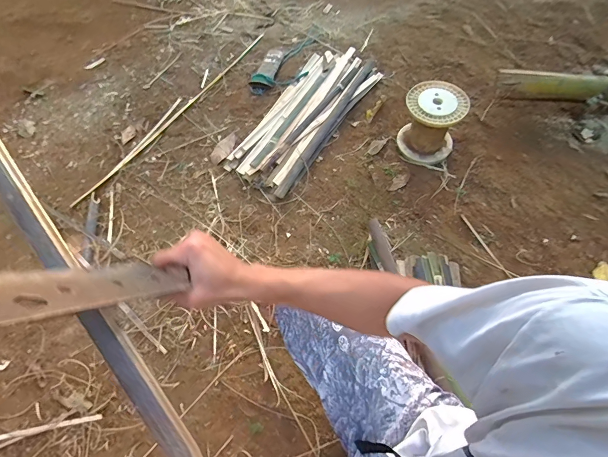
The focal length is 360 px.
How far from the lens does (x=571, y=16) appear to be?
207.6 cm

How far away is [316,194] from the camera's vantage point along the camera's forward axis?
1.226 metres

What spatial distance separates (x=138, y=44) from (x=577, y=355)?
200.2cm

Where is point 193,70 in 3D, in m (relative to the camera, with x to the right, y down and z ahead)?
(-0.495, -0.709, 1.613)

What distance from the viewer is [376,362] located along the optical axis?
59.7cm

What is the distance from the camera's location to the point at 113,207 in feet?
3.853

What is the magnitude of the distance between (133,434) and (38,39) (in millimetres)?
1892

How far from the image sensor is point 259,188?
4.018ft

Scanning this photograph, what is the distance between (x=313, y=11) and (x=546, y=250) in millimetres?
1623

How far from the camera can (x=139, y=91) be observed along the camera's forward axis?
1.528 meters

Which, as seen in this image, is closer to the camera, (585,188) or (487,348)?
(487,348)

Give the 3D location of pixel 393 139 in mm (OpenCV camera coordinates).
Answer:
(343, -340, 1381)

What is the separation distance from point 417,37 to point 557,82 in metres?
0.741

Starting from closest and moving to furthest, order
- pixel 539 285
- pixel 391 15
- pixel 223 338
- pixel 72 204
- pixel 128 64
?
pixel 539 285 < pixel 223 338 < pixel 72 204 < pixel 128 64 < pixel 391 15

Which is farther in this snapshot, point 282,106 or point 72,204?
point 282,106

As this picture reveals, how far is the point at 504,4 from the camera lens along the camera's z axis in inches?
81.48

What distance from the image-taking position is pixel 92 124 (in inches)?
55.66

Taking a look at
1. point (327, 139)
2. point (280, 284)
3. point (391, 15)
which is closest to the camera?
point (280, 284)

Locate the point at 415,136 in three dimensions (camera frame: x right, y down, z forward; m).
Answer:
(0.395, -0.323, 1.271)

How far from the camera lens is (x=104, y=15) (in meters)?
1.917

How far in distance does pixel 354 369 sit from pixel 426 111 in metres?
0.900

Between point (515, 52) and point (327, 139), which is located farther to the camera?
point (515, 52)

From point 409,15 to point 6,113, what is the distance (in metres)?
1.989
